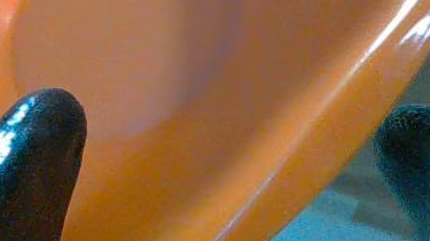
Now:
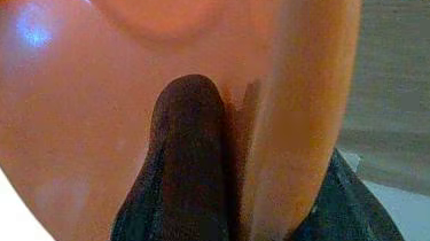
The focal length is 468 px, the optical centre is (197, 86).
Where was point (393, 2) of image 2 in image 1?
hidden
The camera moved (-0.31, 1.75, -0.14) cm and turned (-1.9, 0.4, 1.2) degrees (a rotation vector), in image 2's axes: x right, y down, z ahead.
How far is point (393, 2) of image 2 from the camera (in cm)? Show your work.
Same point in image 1: hidden, so can't triangulate
Depth by eye ≈ 29.9 cm
